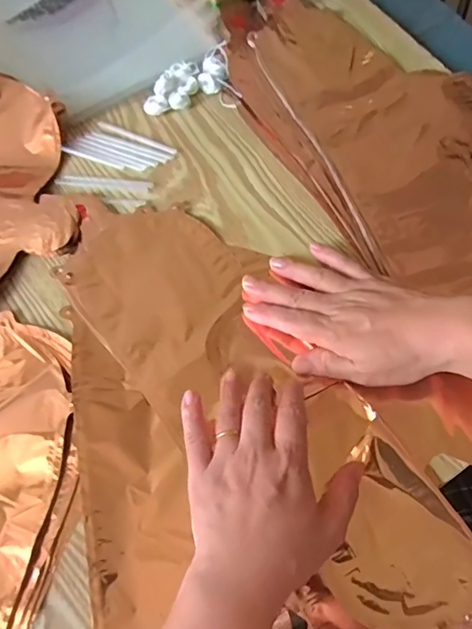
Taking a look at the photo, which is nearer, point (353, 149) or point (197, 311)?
point (197, 311)

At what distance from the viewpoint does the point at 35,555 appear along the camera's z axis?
1.092 feet

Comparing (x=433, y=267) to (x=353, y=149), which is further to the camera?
(x=353, y=149)

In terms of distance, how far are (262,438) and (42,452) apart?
0.159 metres

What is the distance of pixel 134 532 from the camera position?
33.4 cm

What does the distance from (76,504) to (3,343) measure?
0.141m

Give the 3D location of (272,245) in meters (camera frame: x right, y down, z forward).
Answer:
(0.034, -0.056, 0.444)

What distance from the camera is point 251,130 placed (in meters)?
0.510

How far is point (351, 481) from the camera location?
32.4 centimetres

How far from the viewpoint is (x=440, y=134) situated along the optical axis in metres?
0.484

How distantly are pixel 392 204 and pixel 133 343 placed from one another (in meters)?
0.254

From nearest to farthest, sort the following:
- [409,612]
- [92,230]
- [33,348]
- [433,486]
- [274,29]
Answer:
[409,612] < [433,486] < [33,348] < [92,230] < [274,29]

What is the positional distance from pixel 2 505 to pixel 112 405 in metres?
0.095

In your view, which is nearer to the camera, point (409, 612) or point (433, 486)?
point (409, 612)

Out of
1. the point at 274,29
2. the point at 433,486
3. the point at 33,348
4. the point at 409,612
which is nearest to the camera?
the point at 409,612

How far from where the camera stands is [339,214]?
0.452 meters

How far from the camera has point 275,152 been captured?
1.624 ft

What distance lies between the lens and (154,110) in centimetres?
52.6

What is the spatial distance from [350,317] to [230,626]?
0.703 ft

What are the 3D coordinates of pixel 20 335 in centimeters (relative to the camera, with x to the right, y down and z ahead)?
(-16.3, 2.0, 41.4)

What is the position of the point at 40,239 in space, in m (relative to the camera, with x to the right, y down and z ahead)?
(-0.157, -0.058, 0.451)

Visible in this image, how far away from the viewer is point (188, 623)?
0.247m

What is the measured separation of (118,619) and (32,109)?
43.8 cm
